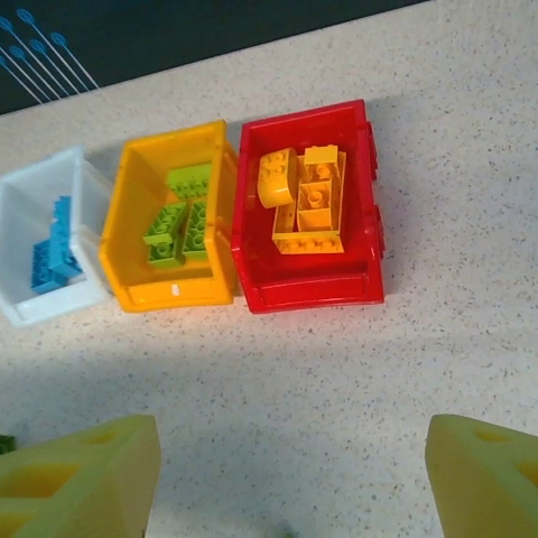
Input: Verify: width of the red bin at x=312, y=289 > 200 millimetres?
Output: no
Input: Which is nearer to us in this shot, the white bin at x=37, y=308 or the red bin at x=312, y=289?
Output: red bin
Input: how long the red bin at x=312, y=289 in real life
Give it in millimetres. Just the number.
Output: 184
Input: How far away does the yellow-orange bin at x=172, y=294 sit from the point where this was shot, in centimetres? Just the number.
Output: 42.0
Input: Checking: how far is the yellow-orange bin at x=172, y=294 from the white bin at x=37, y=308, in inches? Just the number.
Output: 6.4
